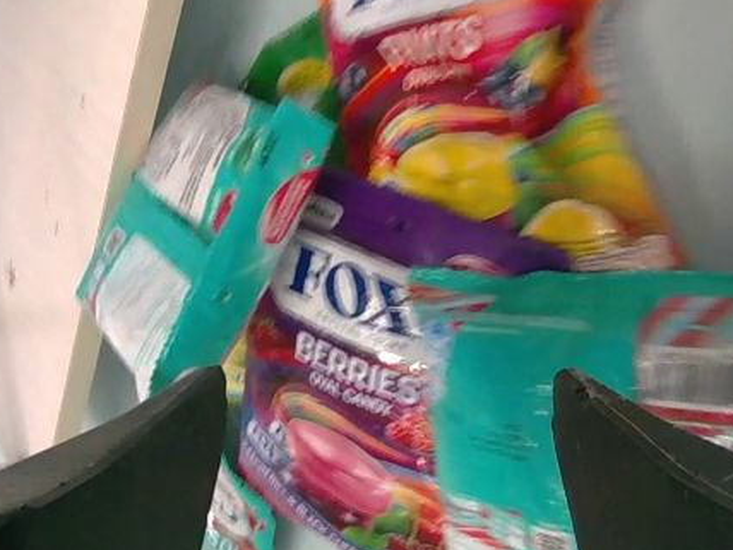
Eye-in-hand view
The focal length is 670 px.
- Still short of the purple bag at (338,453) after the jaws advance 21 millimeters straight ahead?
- Yep.
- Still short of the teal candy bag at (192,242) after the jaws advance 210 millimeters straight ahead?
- Nope.
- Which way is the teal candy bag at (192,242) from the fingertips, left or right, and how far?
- Left by 0.072 meters.
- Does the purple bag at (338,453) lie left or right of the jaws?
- Left.
